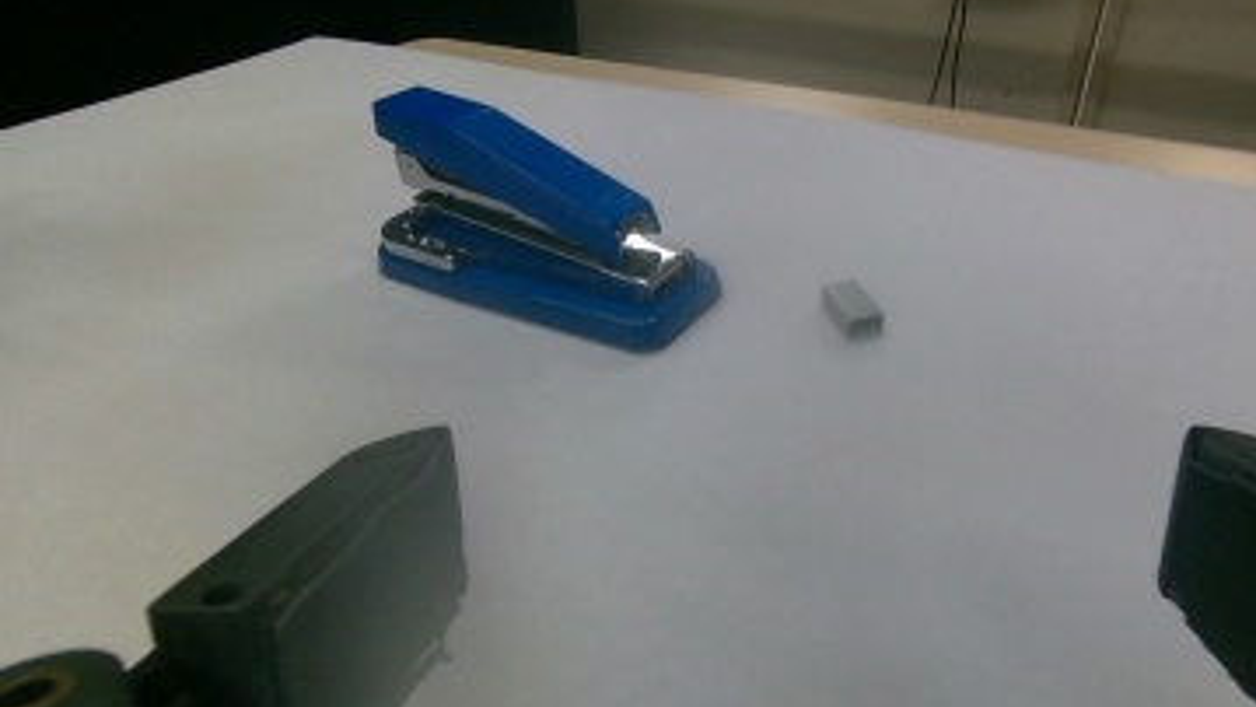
Distance of the small grey staple block from the lens?
a) 4.9 in b) 2.4 in c) 20.3 in d) 9.9 in
Answer: d) 9.9 in
How wide does the hand have to open to take the blue stapler?
a) 4.1 in b) 2.3 in
Answer: b) 2.3 in
Please give distance of the blue stapler at x=523, y=239 from the small grey staple block at x=851, y=309.
a) 8.5 in b) 4.6 in
Answer: b) 4.6 in
Please tell me the depth of the blue stapler as seen from the camera.
a) 48.0 in b) 28.9 in c) 10.4 in d) 17.4 in
Answer: c) 10.4 in
